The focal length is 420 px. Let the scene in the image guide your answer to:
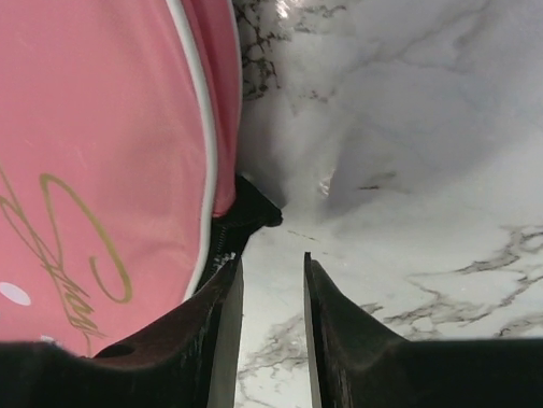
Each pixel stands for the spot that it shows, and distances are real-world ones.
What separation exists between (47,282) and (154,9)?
0.148 m

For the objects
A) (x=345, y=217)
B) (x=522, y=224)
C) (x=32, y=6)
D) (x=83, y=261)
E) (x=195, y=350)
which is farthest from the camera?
(x=83, y=261)

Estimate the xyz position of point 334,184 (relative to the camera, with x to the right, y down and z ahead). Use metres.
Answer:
(0.022, -0.007, 0.145)

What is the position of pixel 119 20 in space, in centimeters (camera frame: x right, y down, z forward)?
(-3.7, -4.4, 10.5)

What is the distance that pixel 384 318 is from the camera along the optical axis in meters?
0.185

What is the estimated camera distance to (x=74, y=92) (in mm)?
122

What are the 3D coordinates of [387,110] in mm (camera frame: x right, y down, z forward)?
(34, -27, 121)

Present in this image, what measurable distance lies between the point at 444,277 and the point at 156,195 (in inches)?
4.29

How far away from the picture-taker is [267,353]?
241 mm

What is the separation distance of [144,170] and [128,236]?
1.32 inches

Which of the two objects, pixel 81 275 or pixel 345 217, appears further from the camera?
pixel 81 275

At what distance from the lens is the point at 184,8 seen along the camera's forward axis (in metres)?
0.098

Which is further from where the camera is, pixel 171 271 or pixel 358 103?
pixel 171 271

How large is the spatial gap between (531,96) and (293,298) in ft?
0.426

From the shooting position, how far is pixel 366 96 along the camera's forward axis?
0.121 metres

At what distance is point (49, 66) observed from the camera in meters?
0.120

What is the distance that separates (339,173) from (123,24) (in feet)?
0.253

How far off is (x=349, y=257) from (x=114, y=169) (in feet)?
0.303

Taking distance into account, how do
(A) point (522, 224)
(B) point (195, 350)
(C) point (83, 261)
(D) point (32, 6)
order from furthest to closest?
(C) point (83, 261)
(A) point (522, 224)
(D) point (32, 6)
(B) point (195, 350)

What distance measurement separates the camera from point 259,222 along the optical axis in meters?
0.153

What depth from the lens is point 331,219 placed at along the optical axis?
0.512ft

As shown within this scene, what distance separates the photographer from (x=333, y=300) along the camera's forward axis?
10.3 cm
